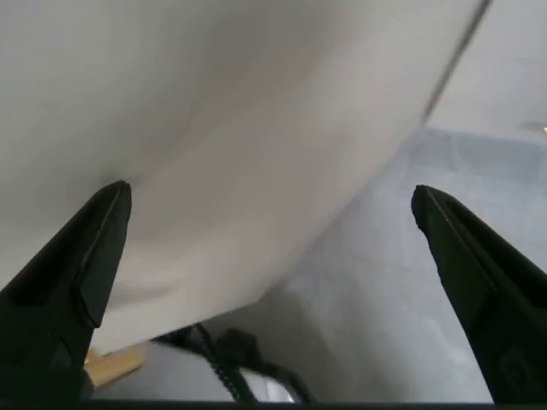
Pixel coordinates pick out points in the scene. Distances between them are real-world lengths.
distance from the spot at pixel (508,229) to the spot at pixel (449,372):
25.6 cm
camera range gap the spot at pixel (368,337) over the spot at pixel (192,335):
16.1 cm
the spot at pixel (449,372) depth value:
62.7 cm
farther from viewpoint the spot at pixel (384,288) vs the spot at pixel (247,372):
the spot at pixel (384,288)
